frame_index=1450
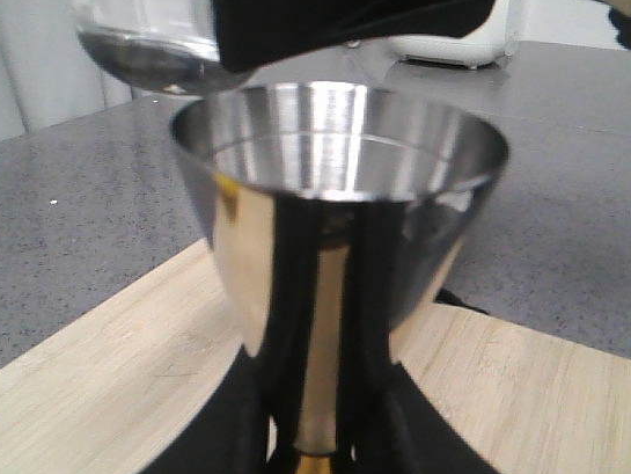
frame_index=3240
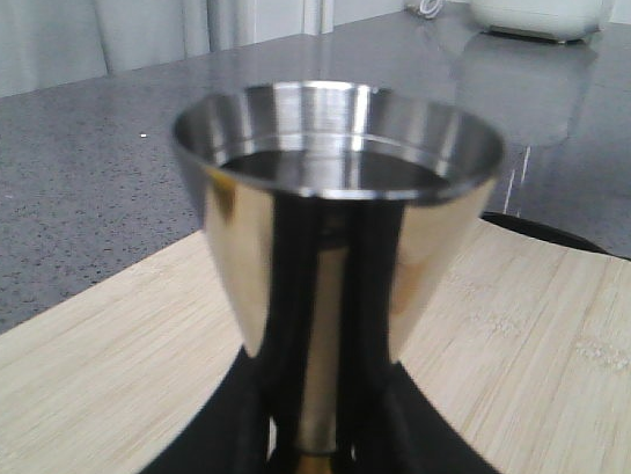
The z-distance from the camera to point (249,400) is 0.090 meters.
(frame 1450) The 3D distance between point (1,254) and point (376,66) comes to 0.704 meters.
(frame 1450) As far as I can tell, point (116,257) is 0.398 meters from the camera.
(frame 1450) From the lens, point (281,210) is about 0.061 meters away.
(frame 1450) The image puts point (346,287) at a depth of 0.068 meters.
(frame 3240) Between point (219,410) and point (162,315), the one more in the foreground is point (219,410).
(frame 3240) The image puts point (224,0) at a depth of 0.708 meters.
